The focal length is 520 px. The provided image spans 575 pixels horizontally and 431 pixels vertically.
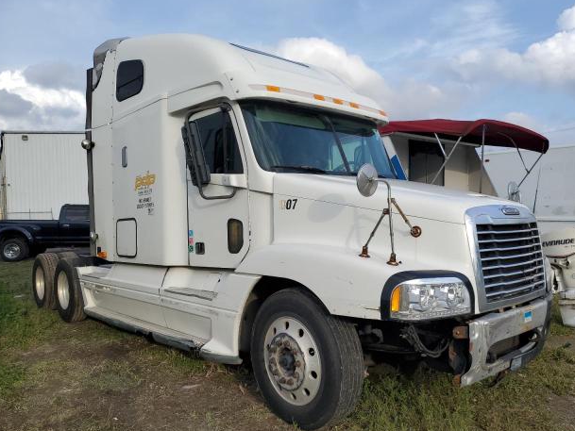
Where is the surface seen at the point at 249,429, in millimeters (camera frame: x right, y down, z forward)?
(-273, 1552, 3769)

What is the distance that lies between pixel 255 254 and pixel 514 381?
8.38ft

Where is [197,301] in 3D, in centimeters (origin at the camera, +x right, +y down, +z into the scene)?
(-80, 77, 466)

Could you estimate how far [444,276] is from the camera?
3.19 metres

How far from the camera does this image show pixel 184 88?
500 centimetres

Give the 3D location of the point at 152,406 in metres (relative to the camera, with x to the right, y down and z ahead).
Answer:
(-1.10, 1.56, 4.25)

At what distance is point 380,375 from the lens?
14.9 feet

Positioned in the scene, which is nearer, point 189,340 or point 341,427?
point 341,427

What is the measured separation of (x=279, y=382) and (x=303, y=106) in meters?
2.35

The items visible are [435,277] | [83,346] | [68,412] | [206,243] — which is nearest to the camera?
[435,277]

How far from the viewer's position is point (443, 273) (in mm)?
3218

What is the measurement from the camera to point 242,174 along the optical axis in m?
4.39

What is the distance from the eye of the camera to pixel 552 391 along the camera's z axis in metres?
4.46

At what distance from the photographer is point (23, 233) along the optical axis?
656 inches

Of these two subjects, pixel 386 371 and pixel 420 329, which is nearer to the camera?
pixel 420 329

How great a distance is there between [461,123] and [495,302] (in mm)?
5520

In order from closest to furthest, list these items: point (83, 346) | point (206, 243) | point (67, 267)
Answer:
1. point (206, 243)
2. point (83, 346)
3. point (67, 267)

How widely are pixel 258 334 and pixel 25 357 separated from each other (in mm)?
3166

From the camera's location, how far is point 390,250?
11.7 feet

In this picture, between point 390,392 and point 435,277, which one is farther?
point 390,392

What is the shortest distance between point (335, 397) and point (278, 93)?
97.4 inches

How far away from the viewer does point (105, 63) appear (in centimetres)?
646

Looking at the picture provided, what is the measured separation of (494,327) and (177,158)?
3.35 meters
